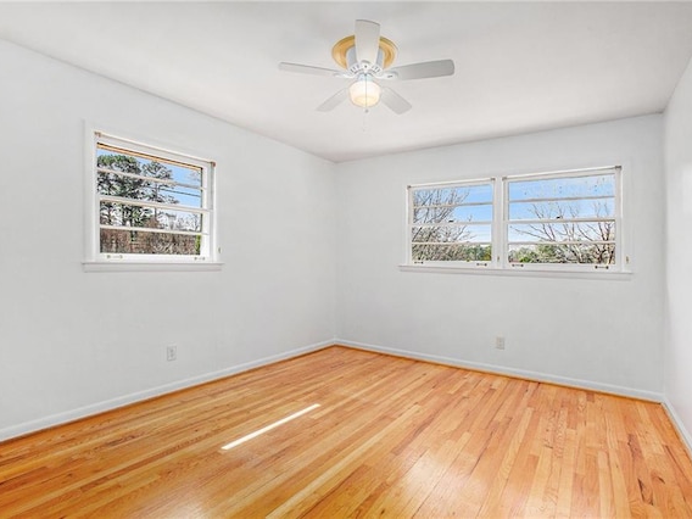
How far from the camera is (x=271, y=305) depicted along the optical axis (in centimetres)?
431

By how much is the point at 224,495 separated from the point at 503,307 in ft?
10.3

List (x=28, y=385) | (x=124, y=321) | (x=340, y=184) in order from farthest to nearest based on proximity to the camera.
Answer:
(x=340, y=184)
(x=124, y=321)
(x=28, y=385)

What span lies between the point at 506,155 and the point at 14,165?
412cm

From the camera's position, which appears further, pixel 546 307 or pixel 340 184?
pixel 340 184

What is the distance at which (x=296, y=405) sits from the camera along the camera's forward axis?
310cm

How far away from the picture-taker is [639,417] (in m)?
2.97

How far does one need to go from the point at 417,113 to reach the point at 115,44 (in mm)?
2317

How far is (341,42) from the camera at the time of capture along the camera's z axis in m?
2.22

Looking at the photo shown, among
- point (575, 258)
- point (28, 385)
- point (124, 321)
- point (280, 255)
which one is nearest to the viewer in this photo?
point (28, 385)

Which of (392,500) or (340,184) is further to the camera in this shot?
(340,184)

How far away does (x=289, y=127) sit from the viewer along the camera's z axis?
12.7 feet

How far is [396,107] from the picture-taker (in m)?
2.66

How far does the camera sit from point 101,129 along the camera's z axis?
9.39 ft

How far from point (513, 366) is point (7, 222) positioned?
170 inches

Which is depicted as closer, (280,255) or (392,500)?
(392,500)

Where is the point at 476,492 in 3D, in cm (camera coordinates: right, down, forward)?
(66, 117, 196)

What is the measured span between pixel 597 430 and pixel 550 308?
133 centimetres

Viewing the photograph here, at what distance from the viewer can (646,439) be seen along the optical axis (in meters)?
2.59

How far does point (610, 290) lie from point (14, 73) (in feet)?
15.9

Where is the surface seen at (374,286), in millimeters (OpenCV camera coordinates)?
(363, 349, 4971)

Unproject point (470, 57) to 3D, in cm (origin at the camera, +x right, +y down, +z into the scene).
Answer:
(80, -129, 249)

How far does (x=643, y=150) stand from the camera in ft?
11.2
